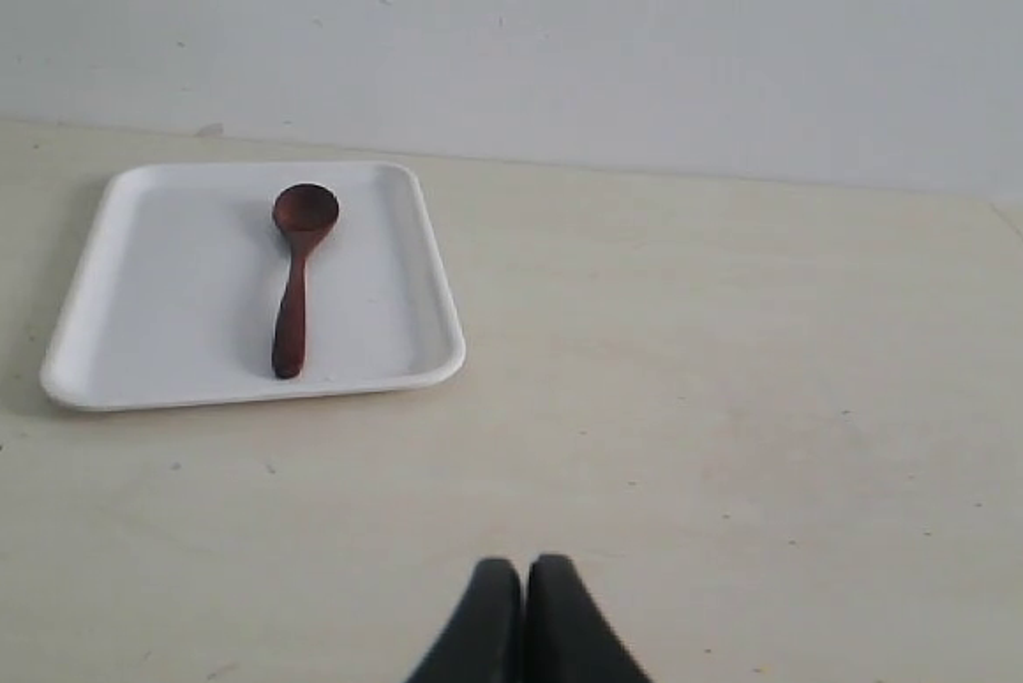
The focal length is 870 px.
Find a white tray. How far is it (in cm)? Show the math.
Location: (168, 316)
Edges: (71, 290), (441, 269)
Size in pixels = sqrt((441 - 71)^2 + (290 - 269)^2) = 371 px
True size: about 19.5 cm
Depth = focal length * true size / size in pixels = 870 * 19.5 / 371 = 45.7 cm
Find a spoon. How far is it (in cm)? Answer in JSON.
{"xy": [306, 212], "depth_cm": 54.1}
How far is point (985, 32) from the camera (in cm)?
59.6
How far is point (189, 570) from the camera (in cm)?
33.3
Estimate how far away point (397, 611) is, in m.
0.325
